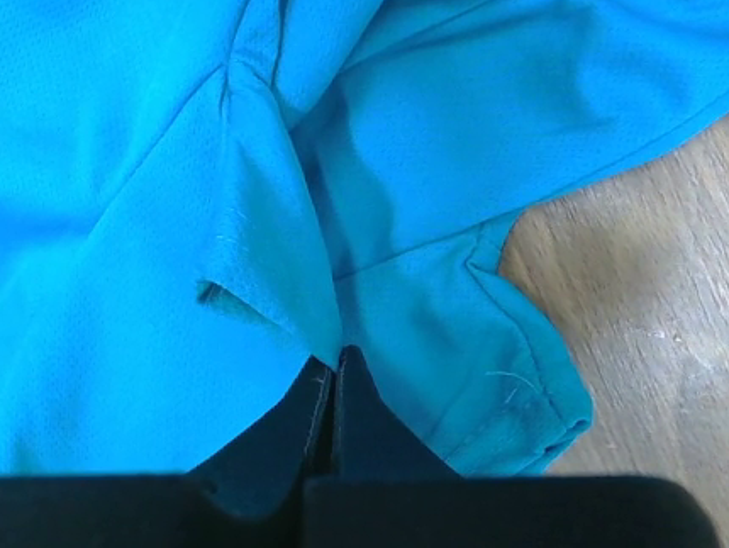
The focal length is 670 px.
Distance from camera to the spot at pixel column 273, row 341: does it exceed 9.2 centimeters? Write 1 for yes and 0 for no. 1
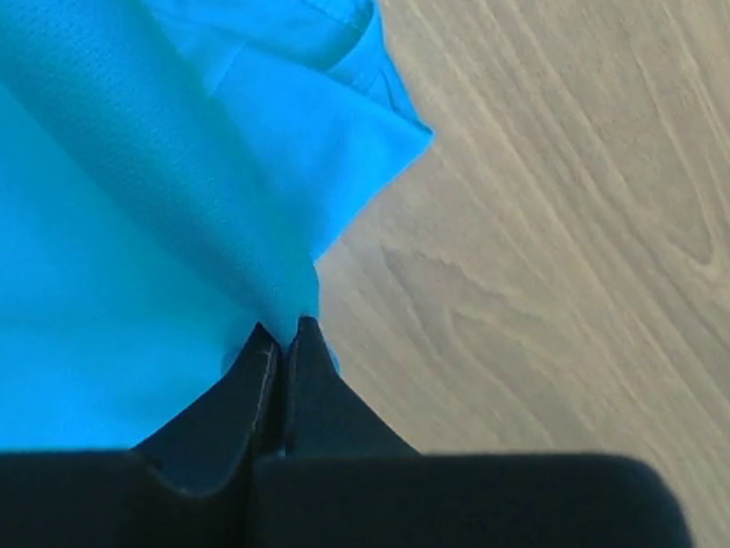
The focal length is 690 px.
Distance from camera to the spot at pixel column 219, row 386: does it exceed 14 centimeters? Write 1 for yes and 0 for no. 0
